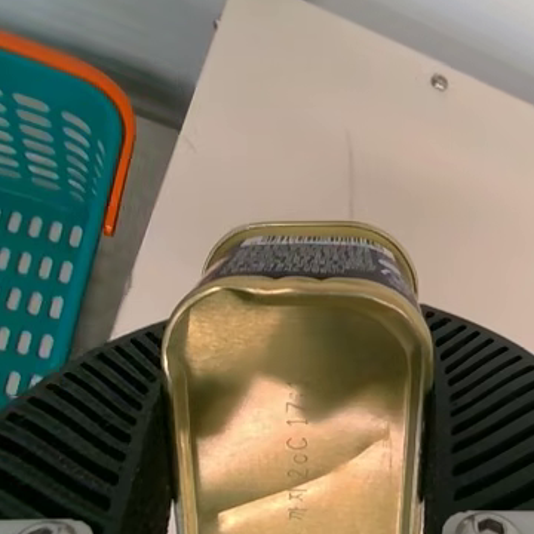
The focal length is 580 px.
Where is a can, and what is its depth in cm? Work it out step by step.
Pixel: (300, 350)
Opposite edges: (175, 450), (419, 450)
Apparent size = 419 - 175 = 244 px
True size ≈ 4.5 cm
Distance from the camera = focal length × true size / apparent size = 580 × 4.5 / 244 = 10.7 cm
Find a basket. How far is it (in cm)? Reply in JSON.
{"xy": [3, 138], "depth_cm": 47.4}
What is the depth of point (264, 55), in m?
0.406
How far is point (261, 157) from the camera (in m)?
0.386
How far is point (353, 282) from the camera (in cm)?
10.0
